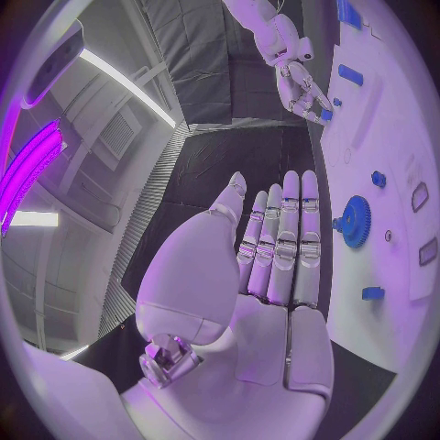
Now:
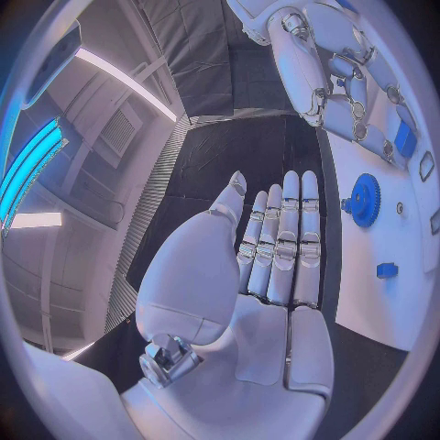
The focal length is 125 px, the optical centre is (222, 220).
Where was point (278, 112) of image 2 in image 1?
[275, 123]
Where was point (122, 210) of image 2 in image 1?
[118, 213]
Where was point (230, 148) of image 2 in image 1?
[227, 157]
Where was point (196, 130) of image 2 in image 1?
[195, 137]
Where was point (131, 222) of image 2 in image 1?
[127, 226]
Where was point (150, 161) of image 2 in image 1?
[148, 166]
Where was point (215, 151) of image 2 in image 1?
[213, 160]
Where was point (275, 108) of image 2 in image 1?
[272, 119]
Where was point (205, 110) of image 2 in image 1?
[204, 118]
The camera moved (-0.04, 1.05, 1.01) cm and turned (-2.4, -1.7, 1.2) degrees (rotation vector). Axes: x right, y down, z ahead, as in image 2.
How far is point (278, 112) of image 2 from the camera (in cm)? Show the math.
Same point in image 1: (275, 123)
Lens distortion: too large to triangulate
Depth: about 98.2 cm
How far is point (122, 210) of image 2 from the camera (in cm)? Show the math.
Same point in image 1: (118, 213)
Lens distortion: too large to triangulate
Depth: about 137.5 cm
